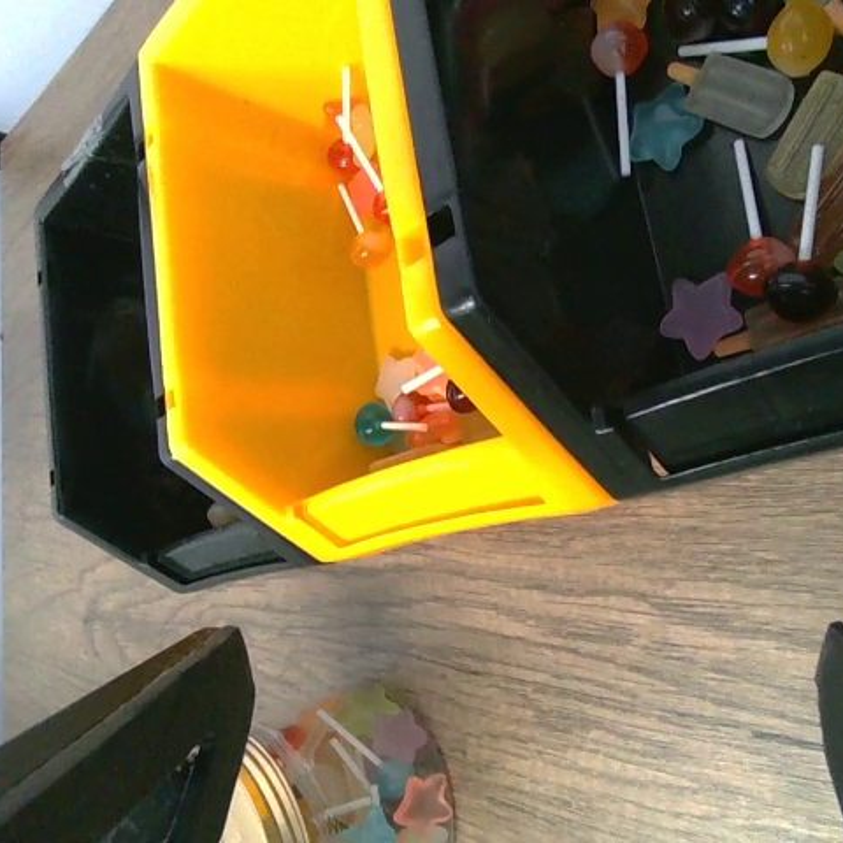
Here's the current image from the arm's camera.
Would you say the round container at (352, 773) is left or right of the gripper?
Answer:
Left.
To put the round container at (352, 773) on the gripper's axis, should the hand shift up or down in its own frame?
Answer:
Down.
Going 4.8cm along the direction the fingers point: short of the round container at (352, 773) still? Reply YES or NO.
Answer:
YES.
